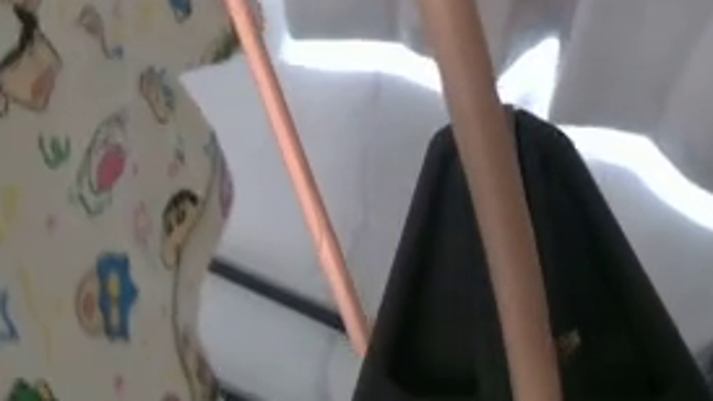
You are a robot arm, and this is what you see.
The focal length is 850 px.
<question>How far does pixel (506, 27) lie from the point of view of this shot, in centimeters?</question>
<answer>105</answer>
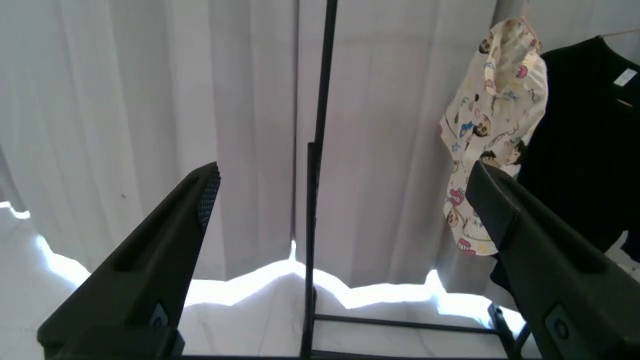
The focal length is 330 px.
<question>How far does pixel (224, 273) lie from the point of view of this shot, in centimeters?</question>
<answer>121</answer>
